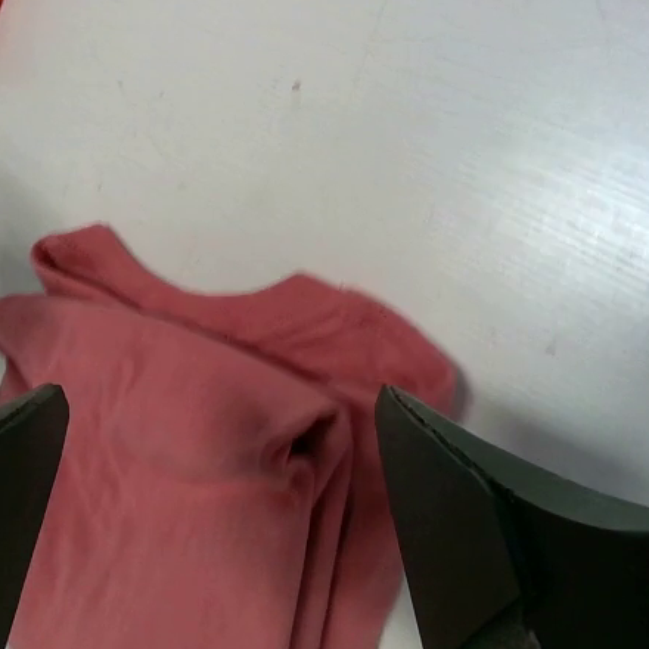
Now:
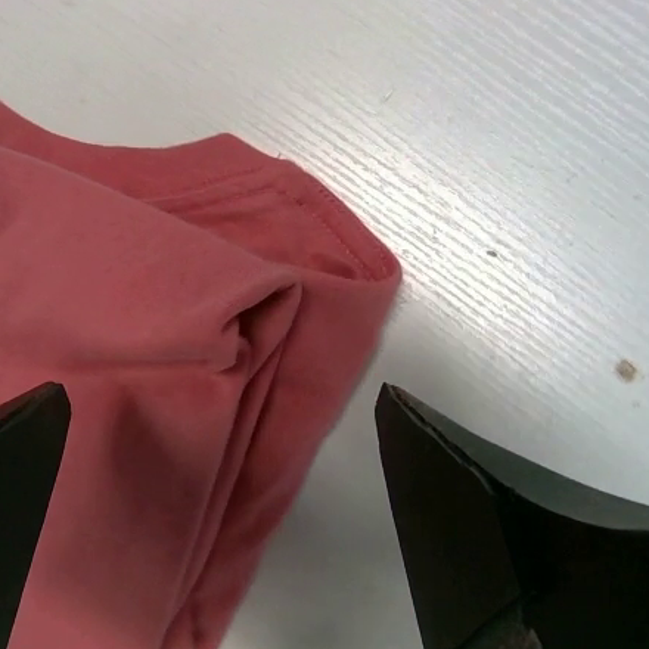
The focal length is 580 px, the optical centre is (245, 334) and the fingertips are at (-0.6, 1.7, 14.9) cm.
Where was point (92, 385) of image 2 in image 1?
[206, 496]
